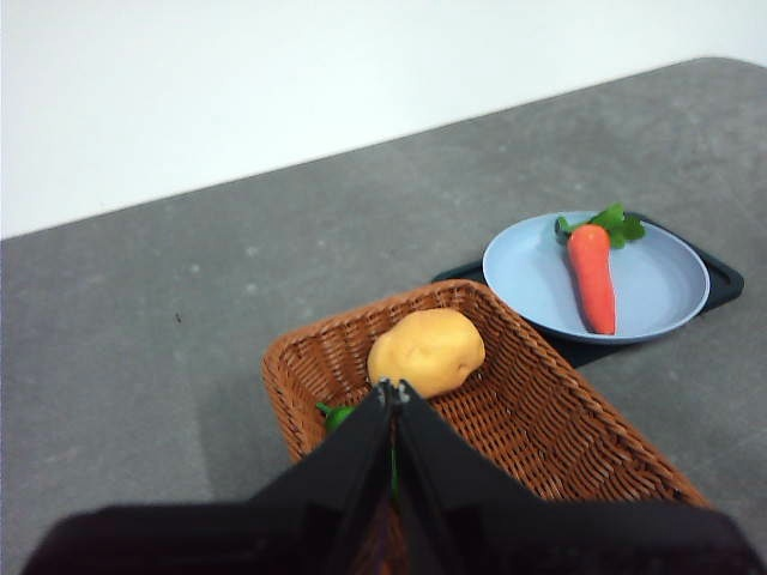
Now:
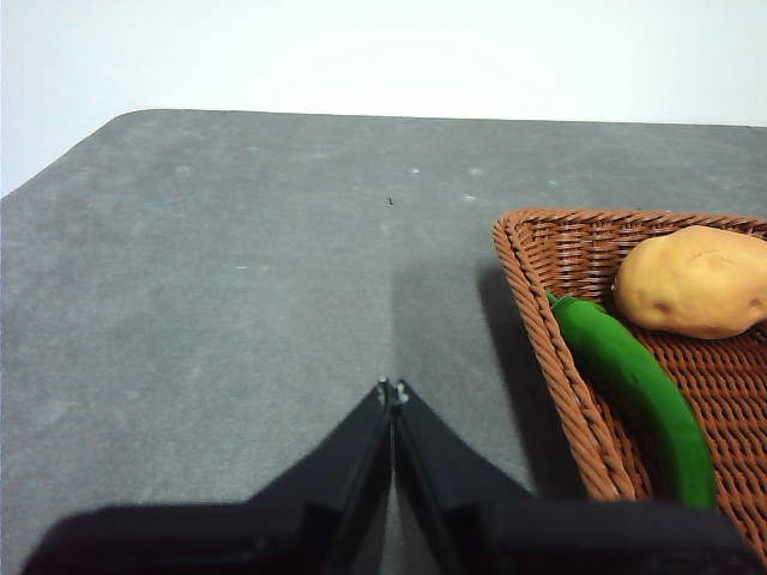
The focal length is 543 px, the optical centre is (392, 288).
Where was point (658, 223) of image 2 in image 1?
[390, 309]
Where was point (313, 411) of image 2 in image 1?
out of view
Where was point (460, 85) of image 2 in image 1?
[215, 154]
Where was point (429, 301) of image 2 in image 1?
[234, 429]
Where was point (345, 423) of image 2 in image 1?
on the gripper
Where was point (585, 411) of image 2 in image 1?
hidden
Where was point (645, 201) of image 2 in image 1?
[397, 242]
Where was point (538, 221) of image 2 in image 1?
[299, 342]
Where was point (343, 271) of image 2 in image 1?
[150, 424]
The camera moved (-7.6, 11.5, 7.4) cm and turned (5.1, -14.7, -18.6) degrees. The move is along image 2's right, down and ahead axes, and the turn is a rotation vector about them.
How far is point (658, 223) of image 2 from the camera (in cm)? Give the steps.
Match in image 1: (390, 309)
Lens distortion: small
Without the rotation = (390, 309) rotated by (-5.1, 14.7, 18.6) degrees = (515, 380)
Disparity in y = 380 - 223 = 157 px
Pixels from centre = 380 - 288 = 92 px
Depth = (focal length * move down - pixels from centre * move ahead) / disparity = (543 * 11.5 - 92 * 7.4) / 157 = (6244.5 - 680.8) / 157 = 5563.7 / 157 = 35.4 cm
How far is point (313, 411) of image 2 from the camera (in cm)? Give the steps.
Match in image 1: out of view, so can't triangulate
Depth: about 28.6 cm
